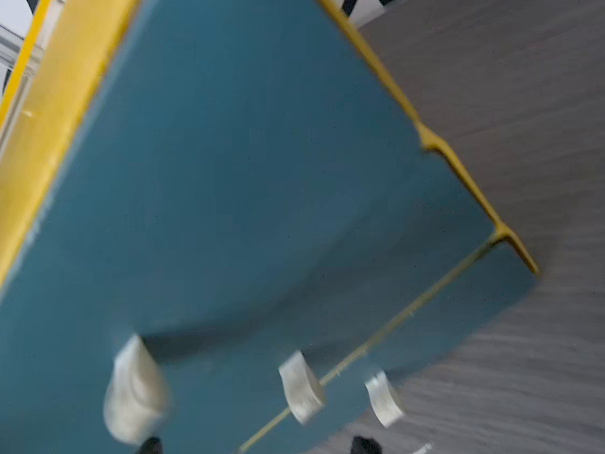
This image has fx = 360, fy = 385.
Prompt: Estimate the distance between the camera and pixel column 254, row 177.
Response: 7.6 centimeters

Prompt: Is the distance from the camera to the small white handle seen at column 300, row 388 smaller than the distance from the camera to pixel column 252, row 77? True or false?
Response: false

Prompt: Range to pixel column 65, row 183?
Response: 6.2 centimeters

